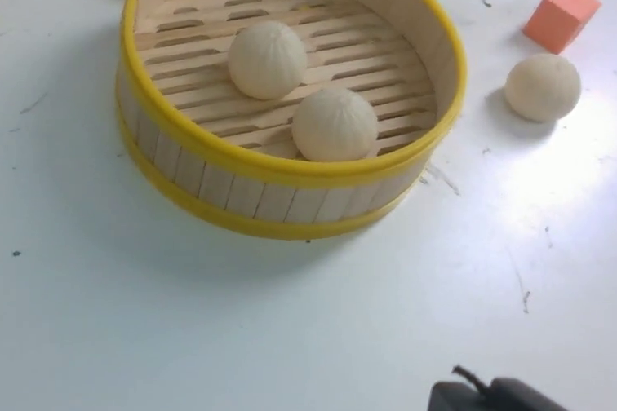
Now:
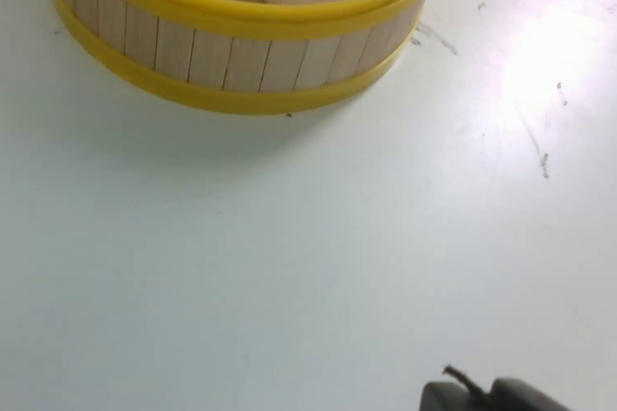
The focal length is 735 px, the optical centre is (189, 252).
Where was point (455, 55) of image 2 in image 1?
[458, 196]
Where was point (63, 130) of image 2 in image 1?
[117, 243]
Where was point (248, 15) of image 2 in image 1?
[280, 167]
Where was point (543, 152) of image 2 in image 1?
[526, 289]
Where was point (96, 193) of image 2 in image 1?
[141, 301]
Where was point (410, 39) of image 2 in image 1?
[417, 182]
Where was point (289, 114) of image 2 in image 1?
[309, 240]
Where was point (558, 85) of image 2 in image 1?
[546, 229]
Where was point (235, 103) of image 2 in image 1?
[263, 230]
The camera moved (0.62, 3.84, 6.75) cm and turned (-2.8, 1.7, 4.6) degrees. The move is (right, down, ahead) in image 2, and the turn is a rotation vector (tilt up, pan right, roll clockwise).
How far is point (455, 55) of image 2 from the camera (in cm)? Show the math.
Match in image 1: (458, 196)
Lens distortion: small
Corrected for the turn = (458, 196) rotated by (2.8, -1.7, -4.6) degrees = (428, 140)
Parallax in y = 140 - 55 = 85 px
Pixels from centre = 140 - 252 = -112 px
Depth = (focal length · move down - pixels from centre · move ahead) / parallax = (735 · 3.84 - (-112) · 6.75) / 85 = (2822.4 - (-756)) / 85 = 3578.4 / 85 = 42.1 cm
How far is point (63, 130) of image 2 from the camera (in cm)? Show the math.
Match in image 1: (117, 243)
Lens distortion: small
Corrected for the turn = (117, 243) rotated by (2.8, -1.7, -4.6) degrees = (93, 214)
Parallax in y = 214 - 130 = 84 px
Pixels from centre = 214 - 252 = -38 px
Depth = (focal length · move down - pixels from centre · move ahead) / parallax = (735 · 3.84 - (-38) · 6.75) / 84 = (2822.4 - (-256.5)) / 84 = 3078.9 / 84 = 36.7 cm
